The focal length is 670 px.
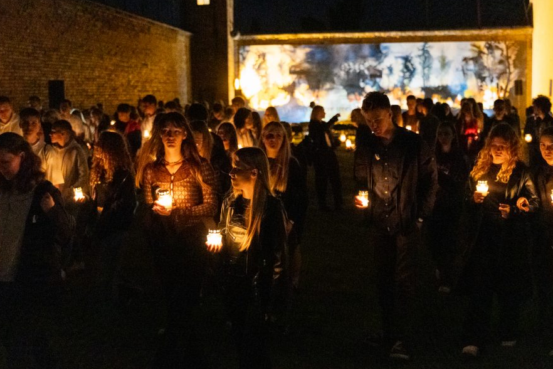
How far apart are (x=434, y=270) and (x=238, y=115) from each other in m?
3.37

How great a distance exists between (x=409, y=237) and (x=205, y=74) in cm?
3236

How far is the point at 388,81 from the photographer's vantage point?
3442 cm

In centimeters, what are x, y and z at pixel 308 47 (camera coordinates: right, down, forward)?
(172, -728, 3531)

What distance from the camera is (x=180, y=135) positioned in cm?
521

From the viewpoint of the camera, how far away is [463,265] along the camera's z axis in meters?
5.60

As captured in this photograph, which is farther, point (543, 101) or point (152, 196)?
point (543, 101)

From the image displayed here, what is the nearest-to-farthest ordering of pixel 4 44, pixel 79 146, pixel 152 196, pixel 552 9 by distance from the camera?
1. pixel 152 196
2. pixel 79 146
3. pixel 4 44
4. pixel 552 9

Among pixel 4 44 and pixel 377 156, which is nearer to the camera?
pixel 377 156

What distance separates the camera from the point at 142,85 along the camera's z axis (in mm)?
28857

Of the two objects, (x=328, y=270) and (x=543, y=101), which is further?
(x=543, y=101)

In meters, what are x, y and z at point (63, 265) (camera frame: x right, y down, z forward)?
(-2.08, 0.79, 6.51)

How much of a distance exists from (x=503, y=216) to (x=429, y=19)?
32097mm

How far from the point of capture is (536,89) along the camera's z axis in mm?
30685

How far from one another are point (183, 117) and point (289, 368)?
2.15 metres

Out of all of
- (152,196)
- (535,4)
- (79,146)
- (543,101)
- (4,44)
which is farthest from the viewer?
(535,4)

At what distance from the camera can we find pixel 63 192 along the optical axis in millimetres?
7649

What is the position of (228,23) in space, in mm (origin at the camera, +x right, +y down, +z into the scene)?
(-2664, -8932, 36900)

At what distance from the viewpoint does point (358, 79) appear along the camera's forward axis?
34977 millimetres

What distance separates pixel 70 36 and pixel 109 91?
11.2 ft

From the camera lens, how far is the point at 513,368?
519cm

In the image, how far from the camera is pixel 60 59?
21.3m

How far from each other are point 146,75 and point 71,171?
22543 millimetres
